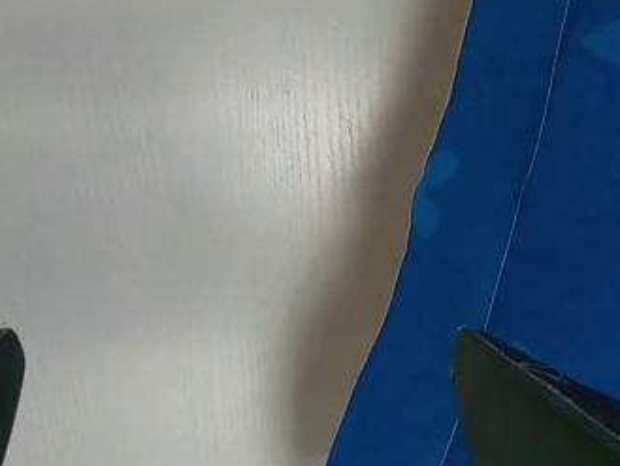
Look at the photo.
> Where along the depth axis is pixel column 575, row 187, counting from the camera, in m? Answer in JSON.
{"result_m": 0.261}
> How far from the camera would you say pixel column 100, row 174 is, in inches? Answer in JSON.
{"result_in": 12.4}
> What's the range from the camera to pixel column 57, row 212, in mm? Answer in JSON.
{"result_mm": 315}
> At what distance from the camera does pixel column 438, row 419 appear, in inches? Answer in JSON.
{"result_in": 11.1}
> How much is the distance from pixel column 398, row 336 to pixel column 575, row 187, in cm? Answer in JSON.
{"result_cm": 8.5}
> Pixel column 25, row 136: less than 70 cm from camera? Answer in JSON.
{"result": true}
